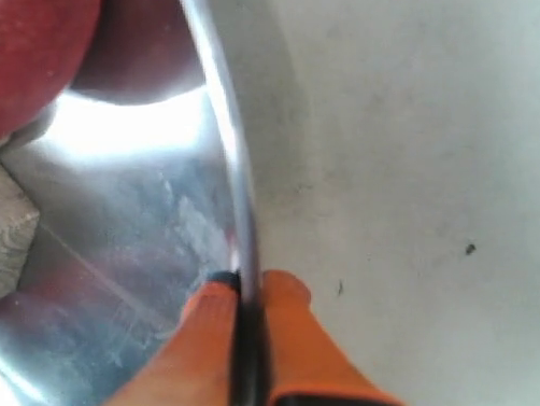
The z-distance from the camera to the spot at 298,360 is 8 cm.
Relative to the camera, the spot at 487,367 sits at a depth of 14 cm.
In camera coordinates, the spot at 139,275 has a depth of 16 cm.
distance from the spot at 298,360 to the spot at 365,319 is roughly 8 cm
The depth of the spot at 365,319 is 16 cm.
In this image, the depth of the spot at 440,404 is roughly 15 cm.
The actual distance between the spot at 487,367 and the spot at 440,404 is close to 2 cm.
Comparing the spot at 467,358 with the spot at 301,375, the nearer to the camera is the spot at 301,375.
